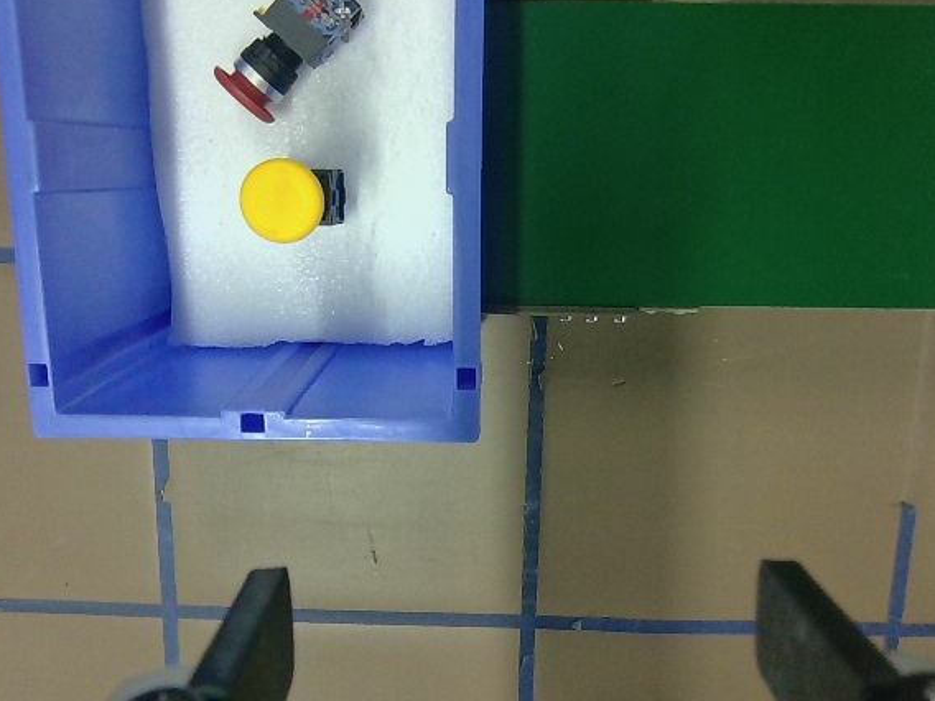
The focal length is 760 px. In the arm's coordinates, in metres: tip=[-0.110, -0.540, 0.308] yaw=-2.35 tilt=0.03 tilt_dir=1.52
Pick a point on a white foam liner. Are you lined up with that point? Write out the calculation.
White foam liner: at (405, 267)
Spot straight below the gripper: (493, 335)
Error right in the picture ~ -0.049 m
Error up in the picture ~ 0.046 m
Picture right, in the arm's axes = (cos(yaw), sin(yaw)) = (cos(-2.35), sin(-2.35)) = (-0.703, -0.711)
Picture up, in the arm's axes = (-sin(yaw), cos(yaw)) = (0.711, -0.703)
Move = error right * picture right + error up * picture up = -0.049 * (-0.703, -0.711) + 0.046 * (0.711, -0.703) = (0.067, 0.003) m
Goal = tip + move = (-0.110, -0.540) + (0.067, 0.003) = (-0.043, -0.537) m
Distance to move = sqrt(0.067**2 + 0.003**2) = 0.067 m
Lined up (within 0.02 m)? 0.067 >= 0.02, so no
